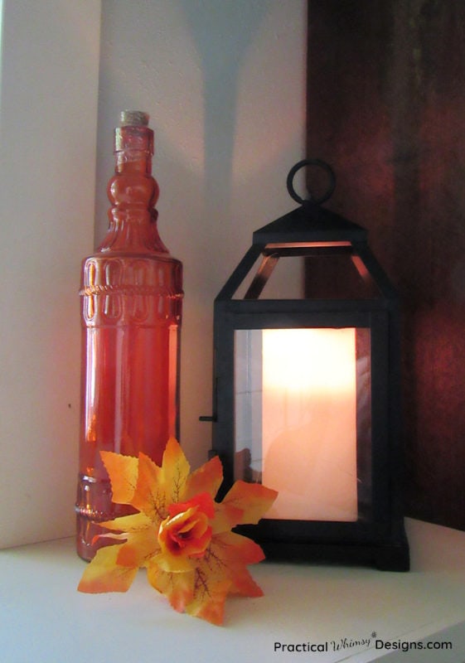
Operator: Width of the orange glass bottle at <126, 333> please.
Robot: ~68 mm.
Operator: Jaw opening for the fabric flower at <179, 533>?
Robot: ~99 mm.
Operator: Determine whether the lantern metal frame at <386, 382> is narrower than 280 mm. Reply YES or NO.
Robot: YES.
Operator: How long do you think the lantern metal frame at <386, 382> is?
Robot: ~276 mm.
